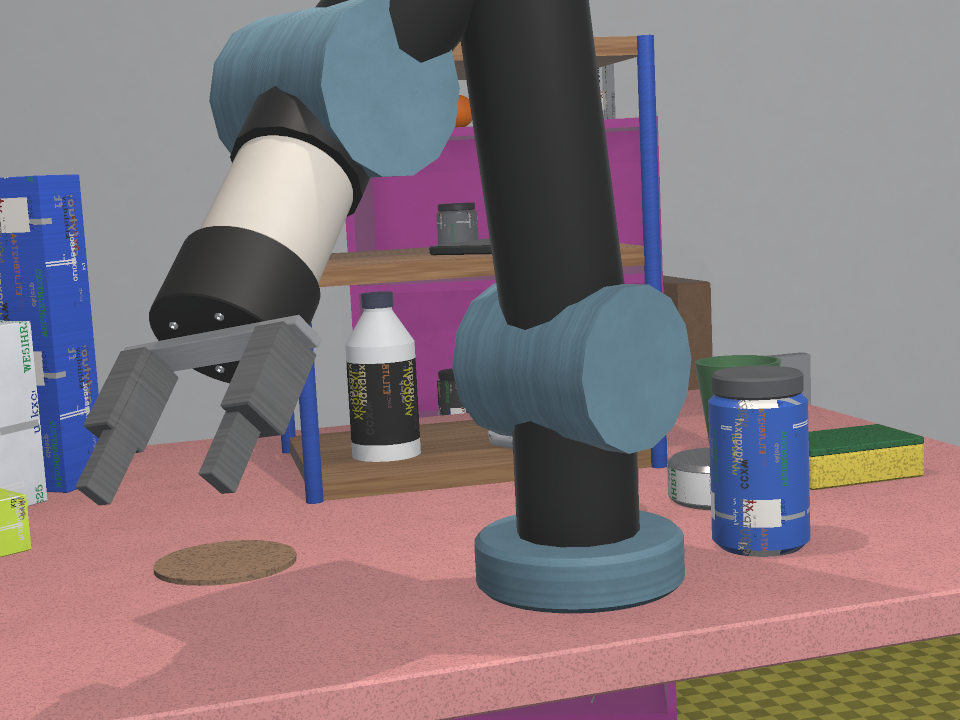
**Please determine whether pixel [239, 540] is closer to the camera than the bottle at [382, 384].
1: Yes 2: No**
1

**The jar at [759, 460] and pixel [929, 137]: which of them is farther from the lens?
1: the jar at [759, 460] 2: pixel [929, 137]**
2

**What's the camera's distance to pixel [921, 647]?
1: 10.4 feet 2: 22.1 feet**
1

**How far from pixel [506, 466] is pixel [594, 92]?
1: 1.5 feet 2: 2.8 feet 3: 0.8 feet**
1

**Which one is less deep in the scene, the coaster at [225, 562] or the sponge at [863, 456]?
1: the sponge 2: the coaster**
2

